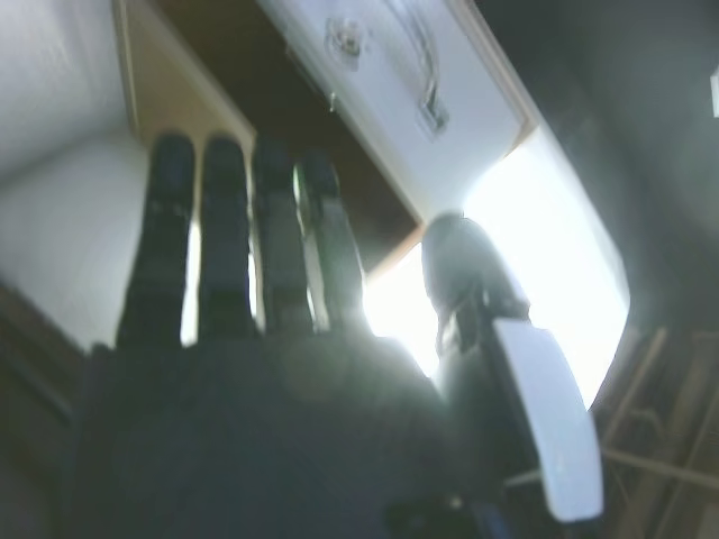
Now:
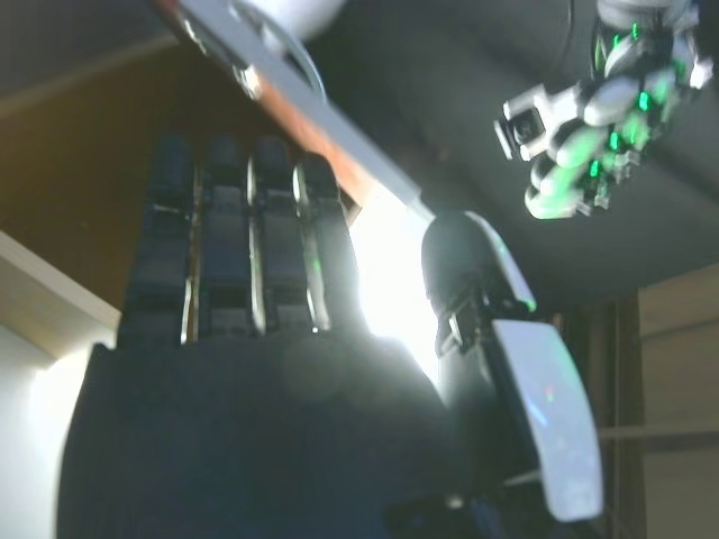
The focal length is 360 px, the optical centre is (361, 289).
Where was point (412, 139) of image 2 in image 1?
[574, 90]
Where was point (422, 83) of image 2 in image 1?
[609, 25]
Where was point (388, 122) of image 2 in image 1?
[552, 65]
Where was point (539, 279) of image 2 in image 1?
[667, 283]
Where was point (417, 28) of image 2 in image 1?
out of view
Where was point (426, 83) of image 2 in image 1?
[613, 26]
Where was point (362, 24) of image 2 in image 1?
out of view
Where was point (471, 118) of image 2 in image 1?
[654, 78]
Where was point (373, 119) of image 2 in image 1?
[536, 58]
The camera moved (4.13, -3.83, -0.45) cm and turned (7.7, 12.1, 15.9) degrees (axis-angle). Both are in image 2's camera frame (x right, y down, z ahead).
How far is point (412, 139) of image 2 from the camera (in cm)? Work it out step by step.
Same point in image 1: (574, 90)
Lens distortion: too large to triangulate
Depth ≈ 81.7 cm
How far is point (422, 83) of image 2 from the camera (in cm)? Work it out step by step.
Same point in image 1: (609, 25)
Lens distortion: too large to triangulate
Depth ≈ 74.1 cm
